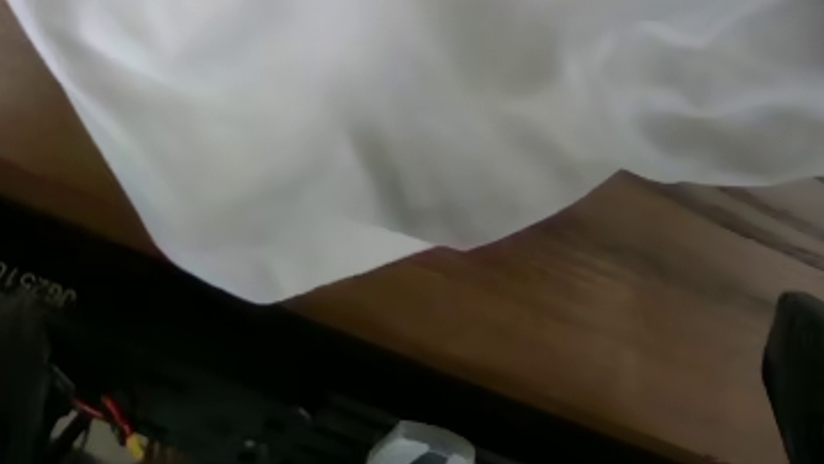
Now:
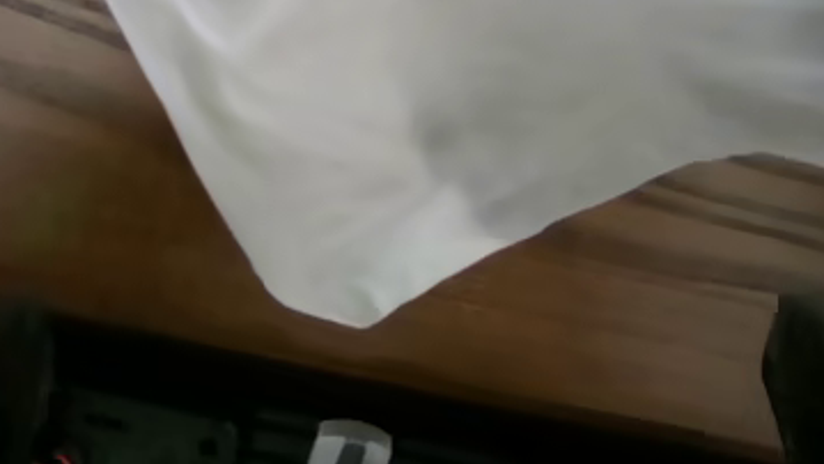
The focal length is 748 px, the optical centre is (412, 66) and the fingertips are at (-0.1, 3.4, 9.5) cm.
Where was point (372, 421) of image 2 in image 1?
[451, 428]
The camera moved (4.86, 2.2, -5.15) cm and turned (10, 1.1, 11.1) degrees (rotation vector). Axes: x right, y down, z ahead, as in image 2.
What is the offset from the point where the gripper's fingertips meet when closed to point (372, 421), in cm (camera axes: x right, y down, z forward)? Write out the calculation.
Match in image 1: (451, 428)
Lens distortion: small
Without the rotation = (451, 428) rotated by (-10, -1.1, -11.1) degrees = (530, 589)
Parallax in y = 589 - 421 = 168 px
Pixels from centre = 589 - 66 = 523 px
Depth = (focal length * move down - pixels from centre * move ahead) / parallax = (748 * 2.2 - 523 * (-5.15)) / 168 = (1645.6 - (-2693.45)) / 168 = 4339.05 / 168 = 25.8 cm
Right of the camera = (x - centre x) * depth / focal length = (372 - 412) * 25.8 / 748 = -1.4 cm
Down from the camera = (y - centre y) * depth / focal length = (421 - 66) * 25.8 / 748 = 12.2 cm
Offset = (right, down, depth) - fingertips = (-1.4, 12.2, 25.8) - (-0.1, 3.4, 9.5) = (-1.3, 8.8, 16.3) cm
Would closing now pinch that exact spot? no
